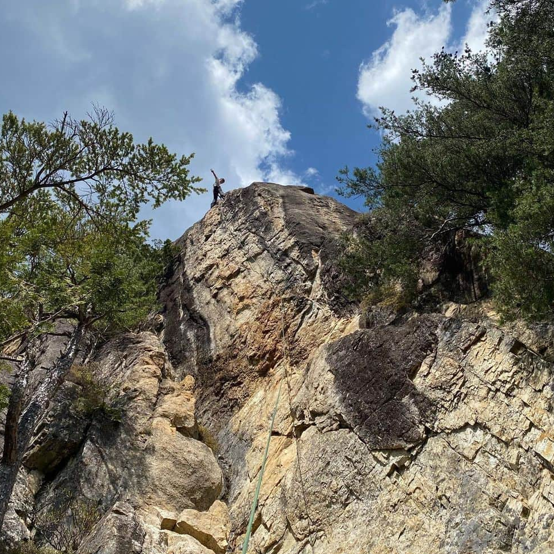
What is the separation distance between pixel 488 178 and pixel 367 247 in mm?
3866

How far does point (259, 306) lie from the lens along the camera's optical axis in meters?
19.3

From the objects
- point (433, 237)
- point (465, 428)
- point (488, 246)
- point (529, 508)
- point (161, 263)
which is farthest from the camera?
point (161, 263)

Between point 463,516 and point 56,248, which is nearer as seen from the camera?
point 463,516

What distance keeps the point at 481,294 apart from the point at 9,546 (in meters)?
12.1

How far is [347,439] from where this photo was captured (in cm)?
1130

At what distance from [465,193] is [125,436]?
11564 mm

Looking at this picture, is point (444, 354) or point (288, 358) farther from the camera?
point (288, 358)

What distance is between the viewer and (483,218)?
45.6 feet

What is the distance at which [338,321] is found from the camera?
1634cm

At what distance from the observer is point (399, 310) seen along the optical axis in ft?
45.3

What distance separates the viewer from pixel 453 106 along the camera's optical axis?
47.0ft

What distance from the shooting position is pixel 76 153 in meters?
10.6

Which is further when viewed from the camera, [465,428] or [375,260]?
[375,260]

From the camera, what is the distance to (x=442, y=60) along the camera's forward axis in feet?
45.0

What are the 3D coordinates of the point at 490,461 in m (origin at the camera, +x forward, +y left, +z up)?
(9.07, -3.73, -3.23)

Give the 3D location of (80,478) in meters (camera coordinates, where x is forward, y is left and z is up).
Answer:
(13.72, 5.19, -5.34)

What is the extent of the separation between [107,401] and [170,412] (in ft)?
7.76

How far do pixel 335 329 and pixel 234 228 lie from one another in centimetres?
870

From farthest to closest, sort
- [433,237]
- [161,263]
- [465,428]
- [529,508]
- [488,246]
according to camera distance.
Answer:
[161,263], [433,237], [488,246], [465,428], [529,508]

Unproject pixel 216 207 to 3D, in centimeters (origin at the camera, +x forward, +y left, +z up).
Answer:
(2544, 295, 336)

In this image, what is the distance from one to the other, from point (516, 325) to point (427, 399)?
7.54ft

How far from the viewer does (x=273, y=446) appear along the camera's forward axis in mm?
13774
